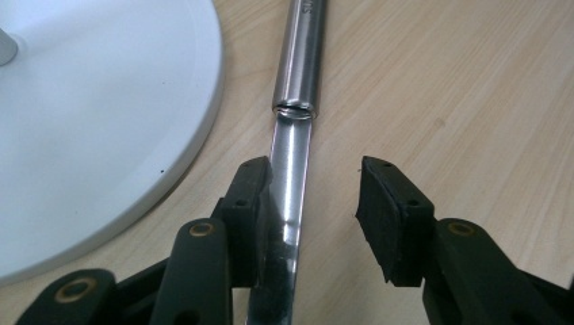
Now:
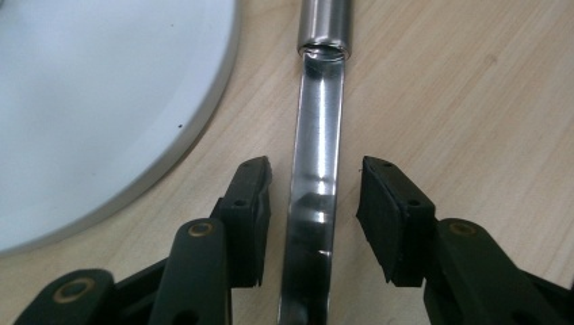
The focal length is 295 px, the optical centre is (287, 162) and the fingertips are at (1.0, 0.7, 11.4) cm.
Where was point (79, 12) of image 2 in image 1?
[81, 68]
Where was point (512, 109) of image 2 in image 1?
[459, 165]
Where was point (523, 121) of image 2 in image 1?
[468, 176]
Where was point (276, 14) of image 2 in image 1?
[256, 76]
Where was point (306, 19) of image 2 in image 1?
[281, 84]
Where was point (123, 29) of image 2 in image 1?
[120, 83]
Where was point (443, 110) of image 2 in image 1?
[399, 164]
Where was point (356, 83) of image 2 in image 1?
[323, 138]
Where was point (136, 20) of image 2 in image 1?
[131, 77]
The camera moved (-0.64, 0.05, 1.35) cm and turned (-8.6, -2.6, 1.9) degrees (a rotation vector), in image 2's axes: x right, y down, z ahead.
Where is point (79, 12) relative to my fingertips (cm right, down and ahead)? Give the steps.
In image 1: (81, 68)
Lens distortion: small
With the camera's turn undone = (81, 68) rotated by (8.6, 2.6, -1.9) degrees = (85, 27)
Shift in y = 27 - 12 = 15 px
Pixels from centre = 27 - 162 = -135 px
Depth = (focal length · move down - pixels from centre · move ahead) / shift = (295 · 0.05 - (-135) · 1.35) / 15 = (14.75 - (-182.25)) / 15 = 197 / 15 = 13.1 cm
Right of the camera ≈ -9.4 cm
Down from the camera ≈ -6.7 cm
From the fingertips = (right, down, depth) - fingertips = (-9.4, -6.7, 13.1) - (1.0, 0.7, 11.4) = (-10.4, -7.4, 1.7) cm
Between the fingers? no
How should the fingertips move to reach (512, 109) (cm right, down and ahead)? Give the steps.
In image 1: (459, 165)
Lens distortion: small
With the camera's turn undone = (459, 165) rotated by (8.6, 2.6, -1.9) degrees = (479, 114)
Shift in x = 479 - 512 = -33 px
Pixels from centre = 479 - 287 = 192 px
Depth = (focal length · move right - pixels from centre · move ahead) / shift = (295 · (-0.64) - 192 · 1.35) / (-33) = (-188.8 - 259.2) / (-33) = -448 / (-33) = 13.6 cm
Right of the camera = (x - centre x) · depth / focal length = (512 - 287) · 13.6 / 295 = 10.4 cm
Down from the camera = (y - centre y) · depth / focal length = (109 - 162) · 13.6 / 295 = -2.4 cm
From the fingertips = (right, down, depth) - fingertips = (10.4, -2.4, 13.6) - (1.0, 0.7, 11.4) = (9.4, -3.1, 2.2) cm
Between the fingers? no
